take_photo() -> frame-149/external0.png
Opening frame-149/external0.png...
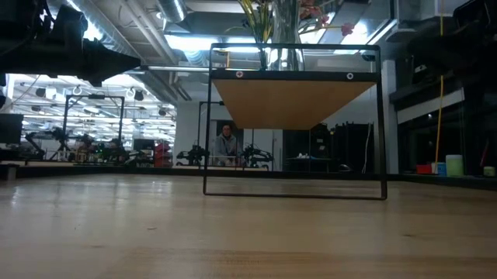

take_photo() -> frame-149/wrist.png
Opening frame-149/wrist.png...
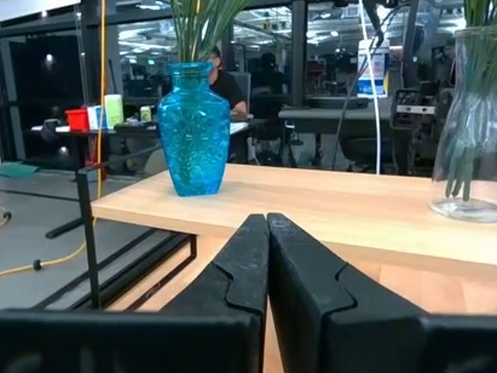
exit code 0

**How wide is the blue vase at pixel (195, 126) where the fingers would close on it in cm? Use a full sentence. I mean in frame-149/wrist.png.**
The blue vase at pixel (195, 126) has a width of 6.8 centimetres.

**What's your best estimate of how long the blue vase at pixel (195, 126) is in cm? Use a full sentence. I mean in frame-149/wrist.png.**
The longest visible dimension of the blue vase at pixel (195, 126) is 12.8 centimetres.

